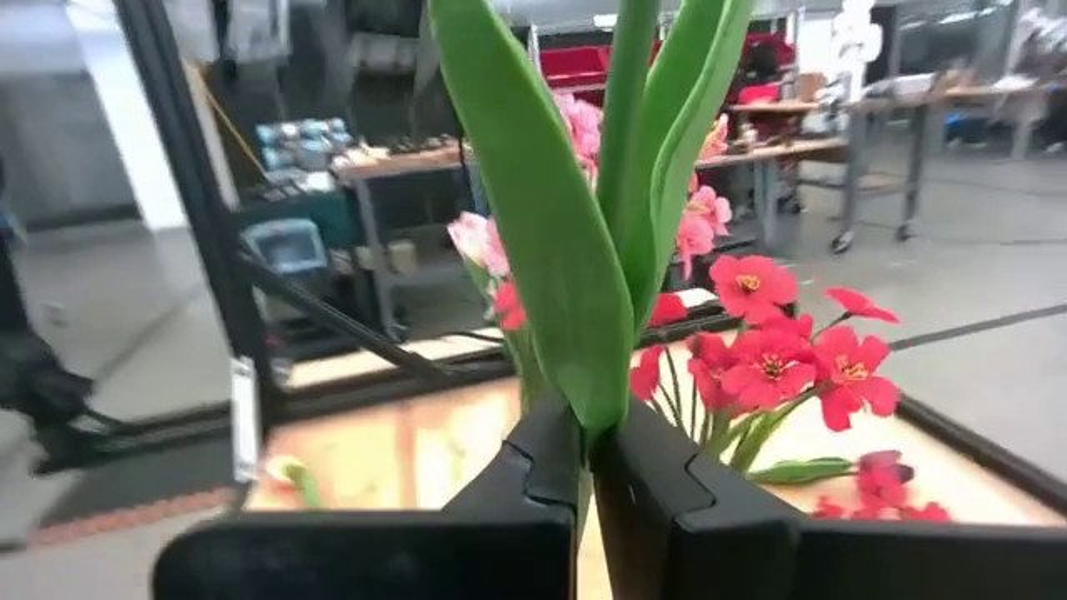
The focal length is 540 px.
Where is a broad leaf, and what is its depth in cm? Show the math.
Pixel: (546, 210)
Edge pixels: (498, 222), (589, 191)
Size in pixels = sqrt((589 - 498)^2 + (222 - 191)^2) = 96 px
Real size: about 1.5 cm
Distance = focal length * real size / size in pixels = 540 * 1.5 / 96 = 8.4 cm
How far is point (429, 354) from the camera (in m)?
0.86
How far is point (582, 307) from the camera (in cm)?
8.6
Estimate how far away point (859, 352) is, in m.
0.21
